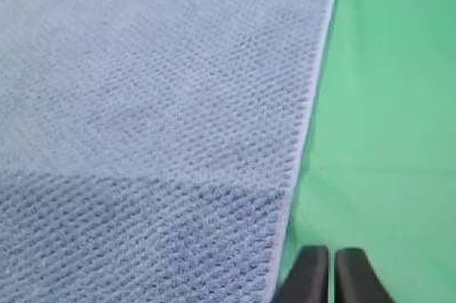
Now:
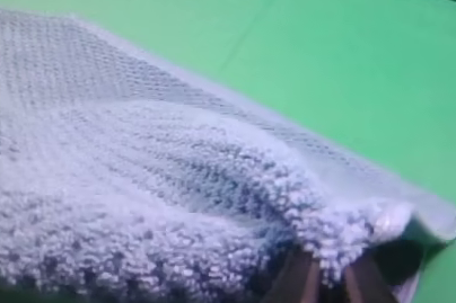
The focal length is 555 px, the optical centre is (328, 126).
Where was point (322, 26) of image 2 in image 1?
out of view
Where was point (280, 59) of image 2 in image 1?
[145, 1]
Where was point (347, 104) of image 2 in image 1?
[212, 13]
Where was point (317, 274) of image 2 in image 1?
on the gripper
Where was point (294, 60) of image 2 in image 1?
out of view
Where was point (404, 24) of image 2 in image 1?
out of view
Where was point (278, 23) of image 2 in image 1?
out of view
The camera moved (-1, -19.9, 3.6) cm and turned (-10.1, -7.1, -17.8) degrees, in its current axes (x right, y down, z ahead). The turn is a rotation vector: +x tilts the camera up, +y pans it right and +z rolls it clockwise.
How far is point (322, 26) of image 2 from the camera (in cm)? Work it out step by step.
Match in image 1: out of view, so can't triangulate
Depth by eye ≈ 52.3 cm
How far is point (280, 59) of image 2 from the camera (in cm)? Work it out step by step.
Match in image 1: (145, 1)
Lens distortion: small
Without the rotation = (145, 1) rotated by (10.1, 7.1, 17.8) degrees = (272, -143)
Parallax in y = -143 - 59 = -202 px
Pixels from centre = -143 - 126 = -269 px
Depth = (focal length * move down - pixels from centre * move ahead) / parallax = (555 * (-19.9) - (-269) * 3.6) / (-202) = (-11044.5 - (-968.4)) / (-202) = -10076.1 / (-202) = 49.9 cm
